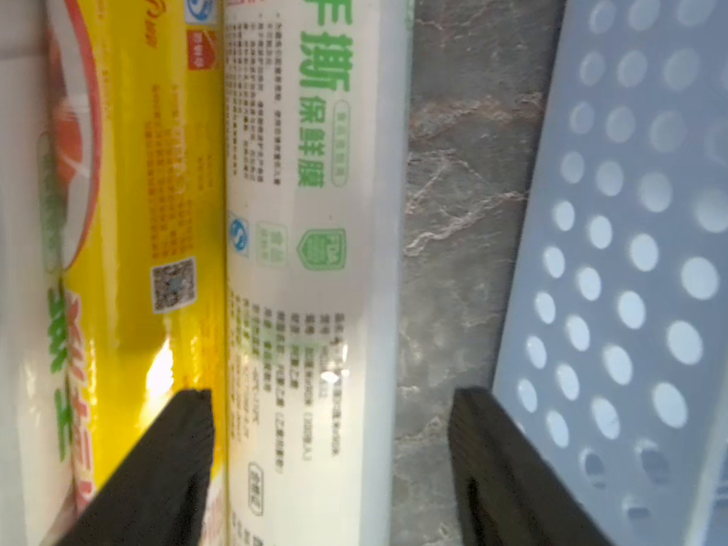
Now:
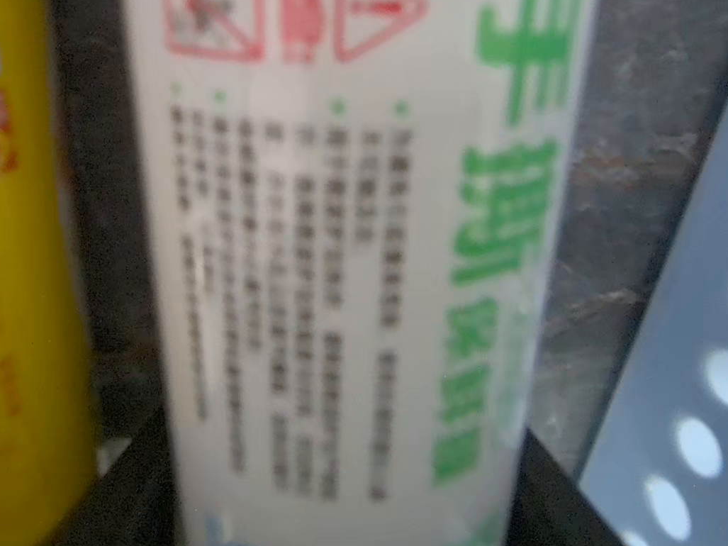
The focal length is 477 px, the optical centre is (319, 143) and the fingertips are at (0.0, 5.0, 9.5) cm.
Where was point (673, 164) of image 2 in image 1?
[530, 110]
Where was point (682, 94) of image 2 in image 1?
[529, 69]
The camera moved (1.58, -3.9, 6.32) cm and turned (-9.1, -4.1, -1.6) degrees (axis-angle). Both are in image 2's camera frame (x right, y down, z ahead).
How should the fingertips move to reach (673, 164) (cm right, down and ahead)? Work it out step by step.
Same point in image 1: (530, 110)
Lens distortion: small
Corrected for the turn = (530, 110) rotated by (9.1, 4.1, 1.6) degrees = (580, 37)
Shift in y = 37 - 164 = -127 px
Pixels from centre = 37 - 143 = -106 px
Depth = (focal length × move down - pixels from centre × move ahead) / shift = (477 × (-3.9) - (-106) × 6.32) / (-127) = (-1860.3 - (-669.92)) / (-127) = -1190.38 / (-127) = 9.4 cm
Right of the camera = (x - centre x) × depth / focal length = (673 - 319) × 9.4 / 477 = 7.0 cm
Down from the camera = (y - centre y) × depth / focal length = (164 - 143) × 9.4 / 477 = 0.4 cm
From the fingertips = (right, down, depth) - fingertips = (7.0, 0.4, 9.4) - (0.0, 5.0, 9.5) = (7.0, -4.6, -0.1) cm
Between the fingers? no
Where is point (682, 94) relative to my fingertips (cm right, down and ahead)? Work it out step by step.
Same point in image 1: (529, 69)
Lens distortion: small
Corrected for the turn = (529, 69) rotated by (9.1, 4.1, 1.6) degrees = (584, -9)
Shift in y = -9 - 94 = -103 px
Pixels from centre = -9 - 143 = -152 px
Depth = (focal length × move down - pixels from centre × move ahead) / shift = (477 × (-3.9) - (-152) × 6.32) / (-103) = (-1860.3 - (-960.64)) / (-103) = -899.66 / (-103) = 8.7 cm
Right of the camera = (x - centre x) × depth / focal length = (682 - 319) × 8.7 / 477 = 6.6 cm
Down from the camera = (y - centre y) × depth / focal length = (94 - 143) × 8.7 / 477 = -0.9 cm
From the fingertips = (right, down, depth) - fingertips = (6.6, -0.9, 8.7) - (0.0, 5.0, 9.5) = (6.6, -5.9, -0.8) cm
Between the fingers? no
